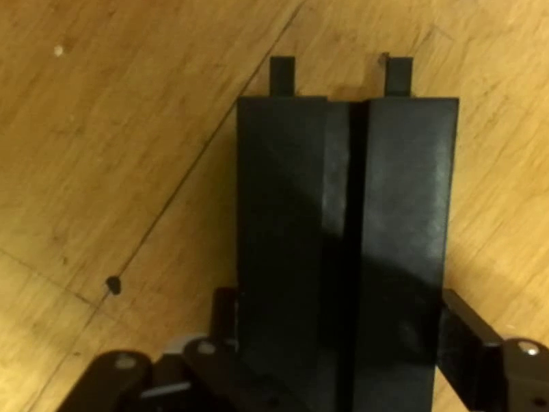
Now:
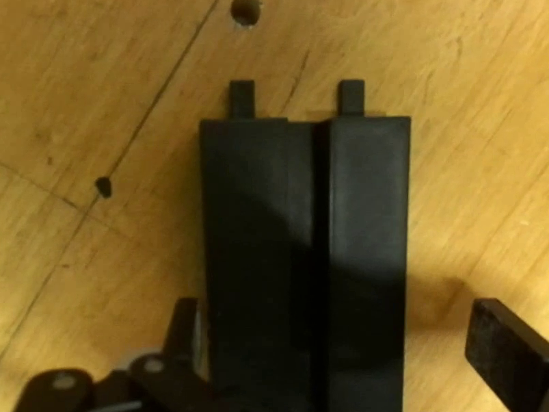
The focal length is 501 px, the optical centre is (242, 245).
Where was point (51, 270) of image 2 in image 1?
[63, 358]
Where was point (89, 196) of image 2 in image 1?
[100, 293]
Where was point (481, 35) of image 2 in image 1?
[475, 154]
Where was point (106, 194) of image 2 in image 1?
[115, 291]
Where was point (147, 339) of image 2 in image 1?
out of view
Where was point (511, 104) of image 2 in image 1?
[501, 217]
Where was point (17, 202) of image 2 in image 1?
[34, 297]
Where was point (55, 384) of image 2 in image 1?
on the gripper
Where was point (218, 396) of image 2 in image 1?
on the gripper
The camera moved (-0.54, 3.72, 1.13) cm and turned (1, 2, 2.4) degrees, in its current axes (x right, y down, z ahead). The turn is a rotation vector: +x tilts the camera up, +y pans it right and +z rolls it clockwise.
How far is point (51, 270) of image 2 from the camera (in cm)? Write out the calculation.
Match in image 1: (63, 358)
Lens distortion: small
Corrected for the turn = (63, 358) rotated by (-1, -2, -2.4) degrees = (47, 377)
Shift in y = 377 - 270 = 107 px
Pixels from centre = 377 - 245 = 132 px
Depth = (focal length · move down - pixels from centre · move ahead) / shift = (501 · 3.72 - 132 · 1.13) / 107 = (1863.72 - 149.16) / 107 = 1714.56 / 107 = 16.0 cm
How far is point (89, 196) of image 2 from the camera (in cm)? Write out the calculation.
Match in image 1: (100, 293)
Lens distortion: small
Corrected for the turn = (100, 293) rotated by (-1, -2, -2.4) degrees = (83, 309)
Shift in y = 309 - 196 = 113 px
Pixels from centre = 309 - 245 = 64 px
Depth = (focal length · move down - pixels from centre · move ahead) / shift = (501 · 3.72 - 64 · 1.13) / 113 = (1863.72 - 72.32) / 113 = 1791.4 / 113 = 15.9 cm
